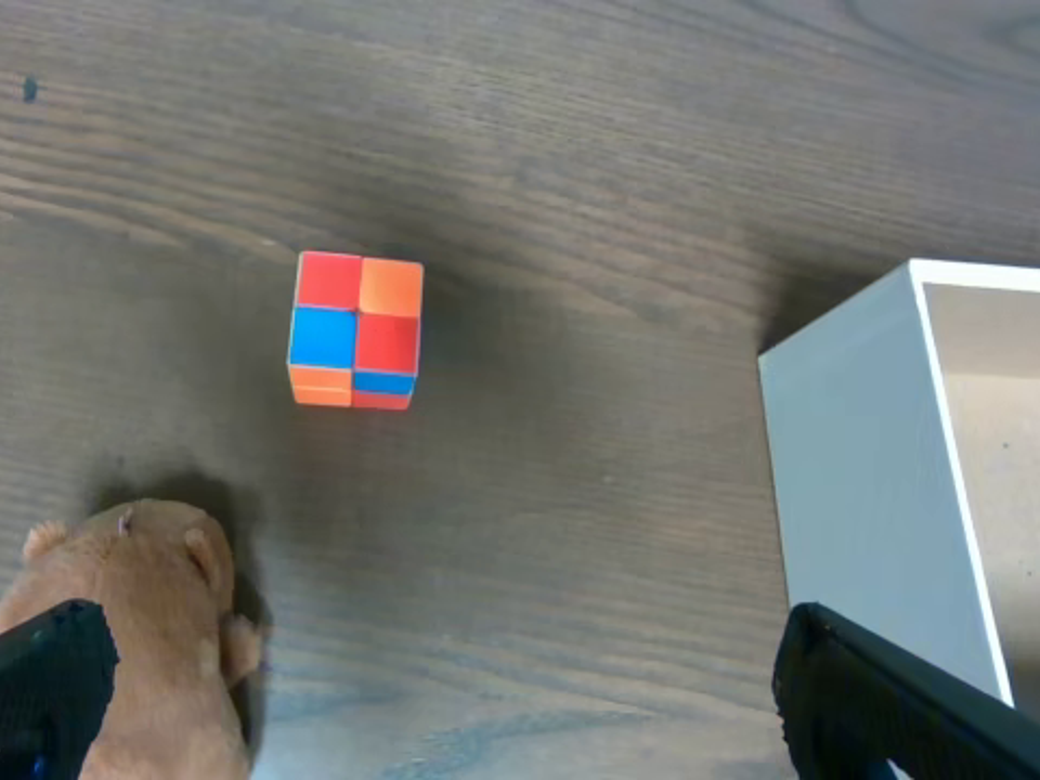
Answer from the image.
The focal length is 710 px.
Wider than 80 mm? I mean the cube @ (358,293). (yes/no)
no
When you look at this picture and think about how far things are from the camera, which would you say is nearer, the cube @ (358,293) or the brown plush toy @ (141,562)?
the brown plush toy
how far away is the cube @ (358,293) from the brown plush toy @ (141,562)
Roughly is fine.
125 mm
